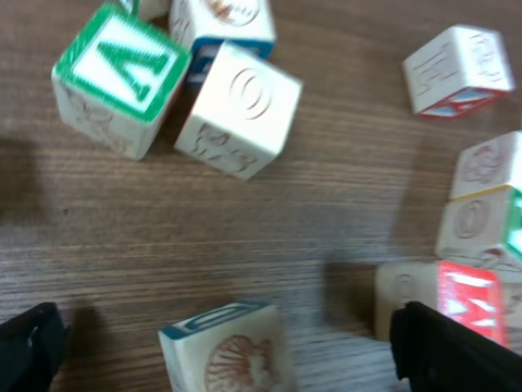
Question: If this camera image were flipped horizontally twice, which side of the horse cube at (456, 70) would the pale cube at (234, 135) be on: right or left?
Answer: Left.

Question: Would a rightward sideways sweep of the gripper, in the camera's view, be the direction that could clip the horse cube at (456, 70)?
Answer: Yes.

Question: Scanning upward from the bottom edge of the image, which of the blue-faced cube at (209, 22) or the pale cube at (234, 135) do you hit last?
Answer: The blue-faced cube.

